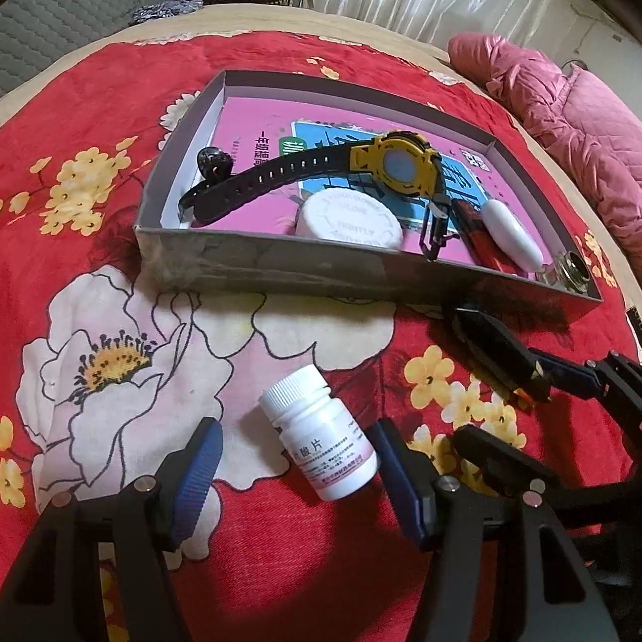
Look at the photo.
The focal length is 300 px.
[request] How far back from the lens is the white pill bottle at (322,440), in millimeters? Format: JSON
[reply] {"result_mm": 93}
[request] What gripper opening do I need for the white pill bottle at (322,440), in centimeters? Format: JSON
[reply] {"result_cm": 2.6}
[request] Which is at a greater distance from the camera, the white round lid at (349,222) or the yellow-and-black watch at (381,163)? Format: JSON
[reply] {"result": "yellow-and-black watch"}
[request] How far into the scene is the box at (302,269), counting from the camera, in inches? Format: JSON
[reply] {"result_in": 4.6}
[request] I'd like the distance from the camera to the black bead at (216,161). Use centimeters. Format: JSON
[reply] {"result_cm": 12.7}
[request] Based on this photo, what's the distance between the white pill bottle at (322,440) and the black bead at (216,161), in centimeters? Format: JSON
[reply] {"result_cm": 13.5}
